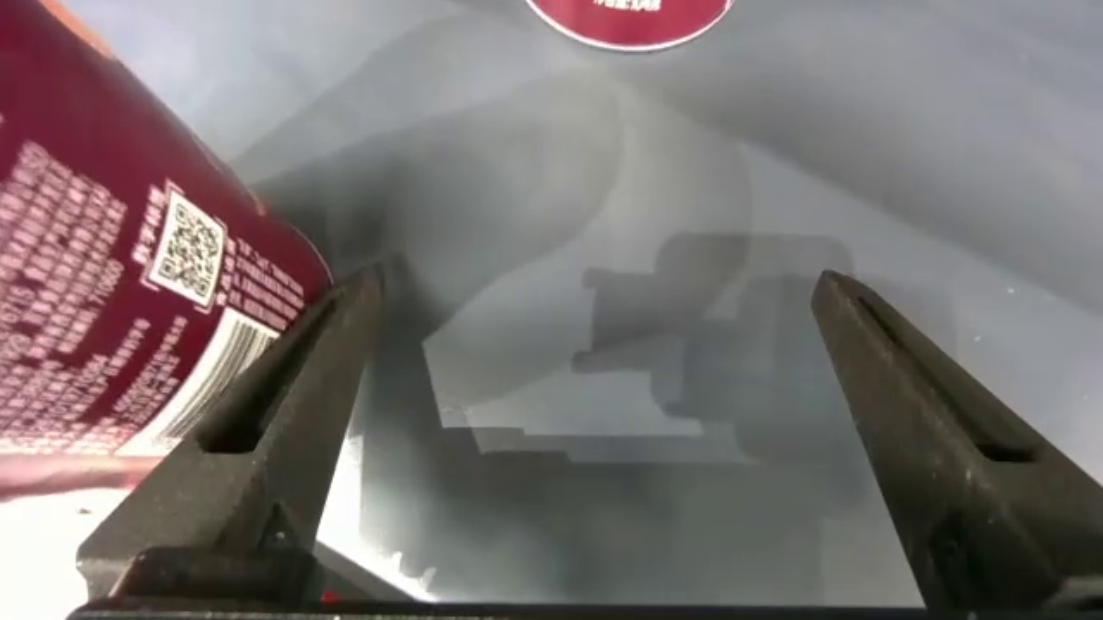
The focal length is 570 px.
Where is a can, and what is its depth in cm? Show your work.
Position in the image: (638, 26)
Opposite edges: (550, 25), (714, 25)
Size in pixels = 714 - 550 = 164 px
Actual size ≈ 4.8 cm
Depth = focal length * actual size / size in pixels = 570 * 4.8 / 164 = 16.7 cm
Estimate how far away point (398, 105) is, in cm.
15.7
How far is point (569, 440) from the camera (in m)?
0.14
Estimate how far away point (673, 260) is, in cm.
14.8
